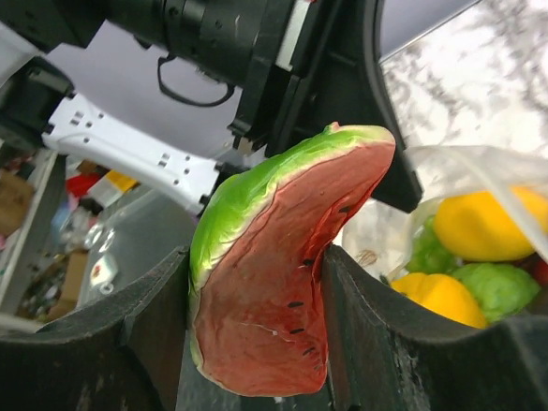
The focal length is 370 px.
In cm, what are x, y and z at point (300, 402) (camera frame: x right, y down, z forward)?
(3.0, 22.6, 41.9)

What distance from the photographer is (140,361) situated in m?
0.08

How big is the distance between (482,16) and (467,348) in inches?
25.36

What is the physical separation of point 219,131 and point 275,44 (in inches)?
24.61

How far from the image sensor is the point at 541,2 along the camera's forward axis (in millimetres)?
484

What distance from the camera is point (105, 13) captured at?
0.20 metres

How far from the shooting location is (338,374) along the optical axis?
102mm

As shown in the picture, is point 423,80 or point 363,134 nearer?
point 363,134

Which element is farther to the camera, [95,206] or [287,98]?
[95,206]

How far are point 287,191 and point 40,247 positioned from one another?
2.42 m

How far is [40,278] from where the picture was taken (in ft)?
6.91

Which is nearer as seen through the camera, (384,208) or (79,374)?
(79,374)

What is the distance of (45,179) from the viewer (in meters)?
2.25

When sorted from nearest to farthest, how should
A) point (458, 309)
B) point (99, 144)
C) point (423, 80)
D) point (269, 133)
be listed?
point (269, 133) < point (458, 309) < point (99, 144) < point (423, 80)

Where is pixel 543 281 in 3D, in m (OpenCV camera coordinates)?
(0.187, 0.052, 0.249)

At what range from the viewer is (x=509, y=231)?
0.26 m

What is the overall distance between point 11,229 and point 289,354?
2.25 metres

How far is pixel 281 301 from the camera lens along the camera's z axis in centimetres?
13.0

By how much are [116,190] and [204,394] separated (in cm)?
174.8

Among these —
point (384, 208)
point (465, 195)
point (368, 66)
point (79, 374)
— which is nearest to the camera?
point (79, 374)

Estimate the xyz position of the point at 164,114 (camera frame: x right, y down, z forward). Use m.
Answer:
(-0.215, -0.179, 0.721)

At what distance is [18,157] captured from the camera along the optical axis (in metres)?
2.27

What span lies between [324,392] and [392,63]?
505mm
